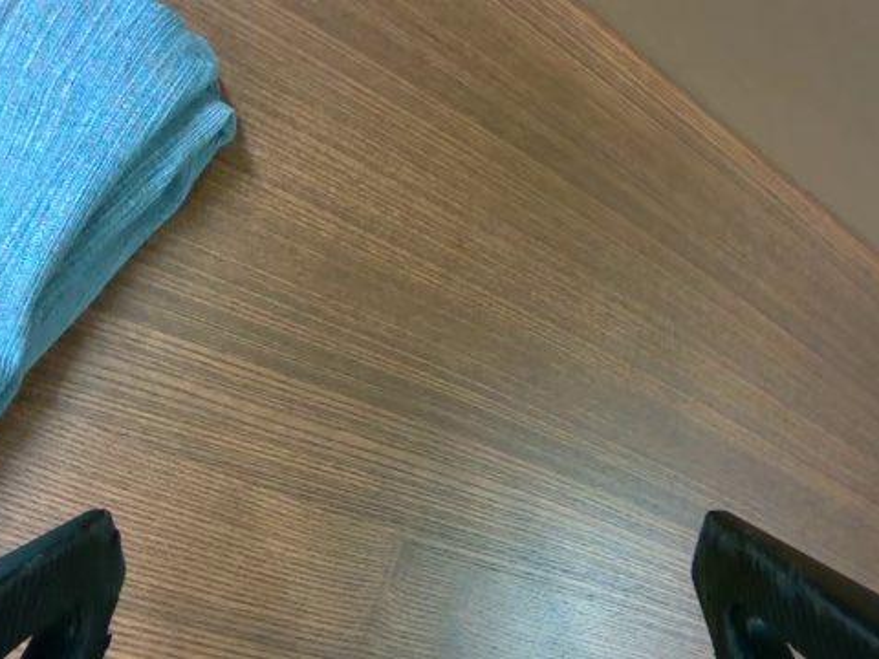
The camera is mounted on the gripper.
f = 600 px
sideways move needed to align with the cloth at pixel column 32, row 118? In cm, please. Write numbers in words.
Eleven centimetres to the left.
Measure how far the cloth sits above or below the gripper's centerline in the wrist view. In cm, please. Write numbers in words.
Five centimetres up.
